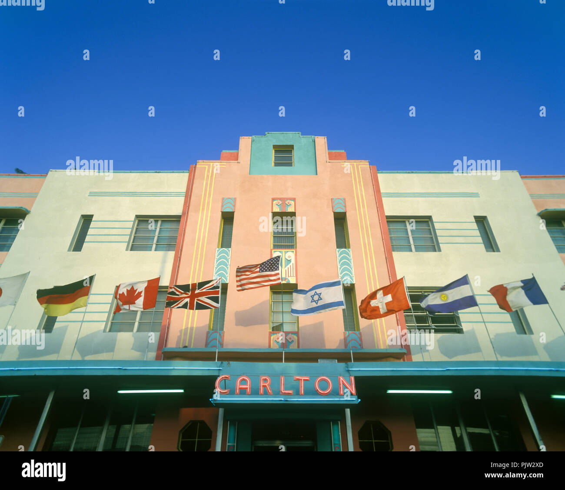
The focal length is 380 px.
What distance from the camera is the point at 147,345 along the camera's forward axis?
13898 mm

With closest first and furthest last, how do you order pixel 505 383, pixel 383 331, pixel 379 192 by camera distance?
pixel 505 383, pixel 383 331, pixel 379 192

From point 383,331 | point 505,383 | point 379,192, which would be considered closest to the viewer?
point 505,383

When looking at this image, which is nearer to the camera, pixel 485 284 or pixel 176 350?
pixel 176 350

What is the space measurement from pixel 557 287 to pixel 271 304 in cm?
1163

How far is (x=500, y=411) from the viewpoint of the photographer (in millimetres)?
12984

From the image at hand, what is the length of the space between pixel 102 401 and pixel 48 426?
5.69 ft

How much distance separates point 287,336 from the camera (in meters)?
13.9

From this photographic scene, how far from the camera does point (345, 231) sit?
56.5ft

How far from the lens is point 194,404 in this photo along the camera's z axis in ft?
42.0

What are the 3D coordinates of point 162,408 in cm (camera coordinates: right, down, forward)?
(-402, 548, 1284)

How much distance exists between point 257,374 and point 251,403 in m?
0.79

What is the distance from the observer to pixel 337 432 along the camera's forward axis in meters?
11.9

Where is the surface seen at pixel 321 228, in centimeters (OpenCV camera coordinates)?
(170, -72, 1675)

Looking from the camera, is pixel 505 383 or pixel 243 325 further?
pixel 243 325

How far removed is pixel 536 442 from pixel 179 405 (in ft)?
35.2

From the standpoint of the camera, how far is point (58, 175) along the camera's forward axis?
63.2ft

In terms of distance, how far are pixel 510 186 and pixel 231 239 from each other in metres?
13.9

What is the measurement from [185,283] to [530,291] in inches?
489

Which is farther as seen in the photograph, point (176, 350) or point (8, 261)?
point (8, 261)

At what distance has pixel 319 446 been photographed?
11859 mm

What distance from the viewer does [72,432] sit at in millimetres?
12695

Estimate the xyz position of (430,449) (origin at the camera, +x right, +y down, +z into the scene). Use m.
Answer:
(4.79, 6.63, 12.42)
